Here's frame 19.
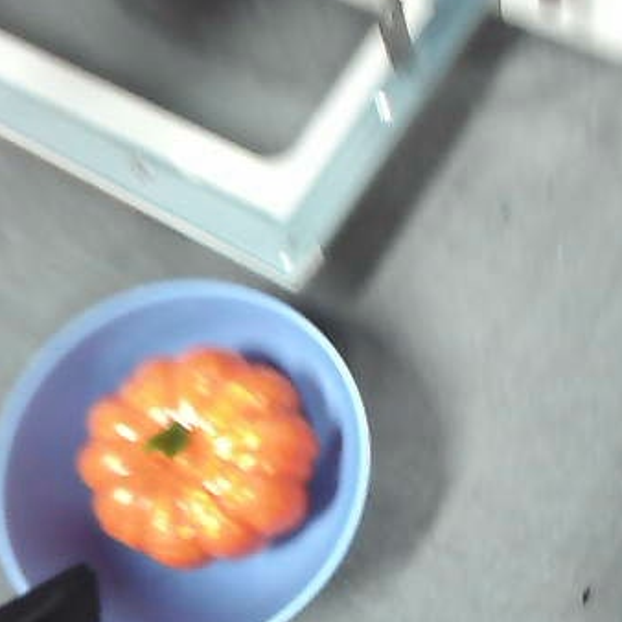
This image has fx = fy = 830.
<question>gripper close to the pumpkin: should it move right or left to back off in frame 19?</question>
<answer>Right.</answer>
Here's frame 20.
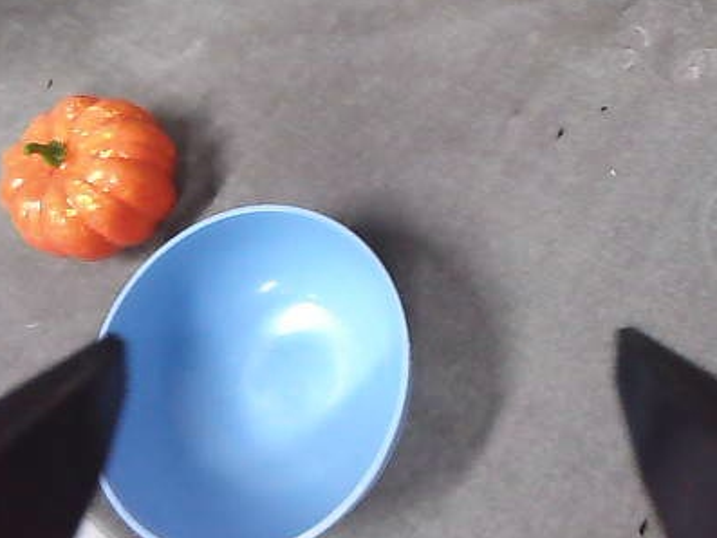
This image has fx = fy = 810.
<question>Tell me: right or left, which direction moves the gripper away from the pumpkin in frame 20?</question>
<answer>Right.</answer>
